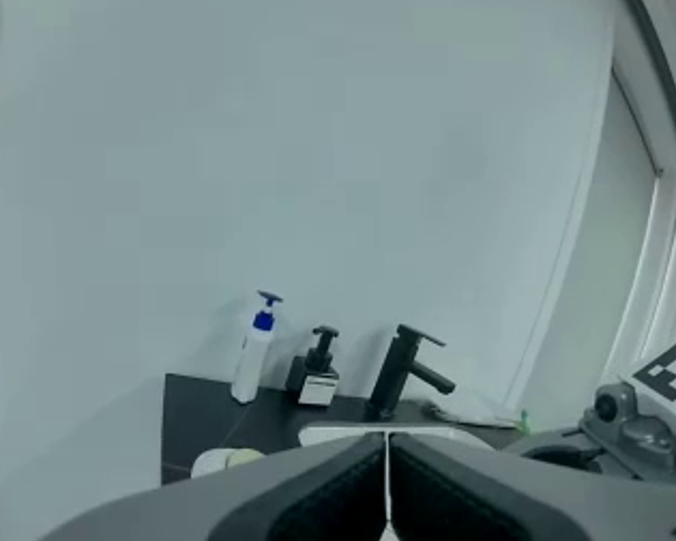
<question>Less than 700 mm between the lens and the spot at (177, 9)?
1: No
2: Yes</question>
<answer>2</answer>
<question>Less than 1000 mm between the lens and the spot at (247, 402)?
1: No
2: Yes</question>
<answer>2</answer>
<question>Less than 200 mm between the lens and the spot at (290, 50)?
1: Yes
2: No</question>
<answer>2</answer>
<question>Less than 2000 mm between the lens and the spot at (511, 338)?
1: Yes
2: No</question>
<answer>1</answer>
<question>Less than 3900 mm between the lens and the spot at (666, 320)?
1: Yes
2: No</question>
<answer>1</answer>
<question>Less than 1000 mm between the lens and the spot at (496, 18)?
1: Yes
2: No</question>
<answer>1</answer>
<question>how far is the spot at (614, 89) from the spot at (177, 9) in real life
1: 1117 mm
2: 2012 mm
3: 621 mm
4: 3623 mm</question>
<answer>2</answer>
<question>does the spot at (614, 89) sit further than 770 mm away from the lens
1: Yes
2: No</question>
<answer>1</answer>
